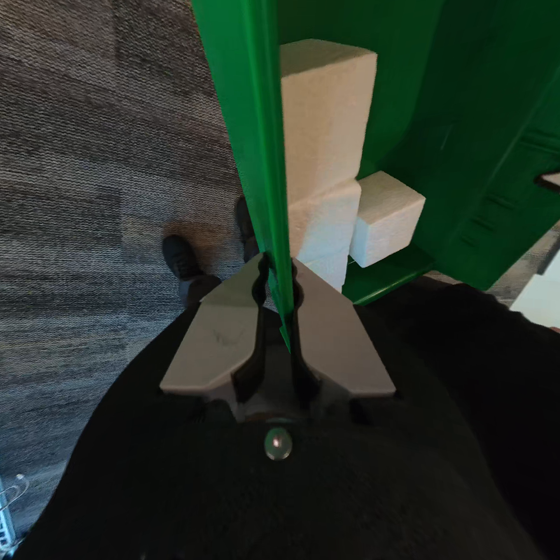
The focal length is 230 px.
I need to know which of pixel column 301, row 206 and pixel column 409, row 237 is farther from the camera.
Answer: That's pixel column 409, row 237.
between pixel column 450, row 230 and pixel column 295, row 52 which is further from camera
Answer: My answer is pixel column 450, row 230.
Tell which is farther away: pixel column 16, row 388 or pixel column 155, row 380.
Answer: It's pixel column 16, row 388.
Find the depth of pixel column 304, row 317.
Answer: The depth is 8.8 cm.
